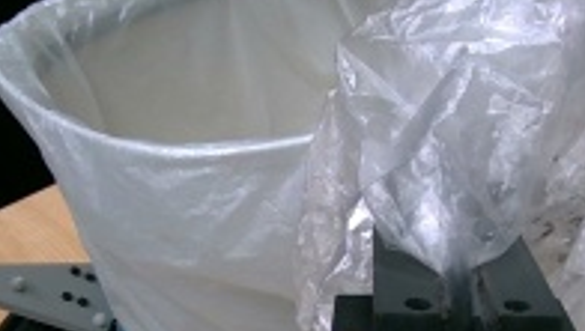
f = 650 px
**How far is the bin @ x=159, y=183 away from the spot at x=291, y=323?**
5.0 centimeters

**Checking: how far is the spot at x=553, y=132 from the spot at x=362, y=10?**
24.5 centimeters

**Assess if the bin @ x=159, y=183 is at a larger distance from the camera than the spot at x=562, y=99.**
yes

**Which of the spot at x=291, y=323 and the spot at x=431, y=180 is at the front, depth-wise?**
the spot at x=431, y=180

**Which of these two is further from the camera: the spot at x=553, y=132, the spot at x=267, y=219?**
the spot at x=267, y=219

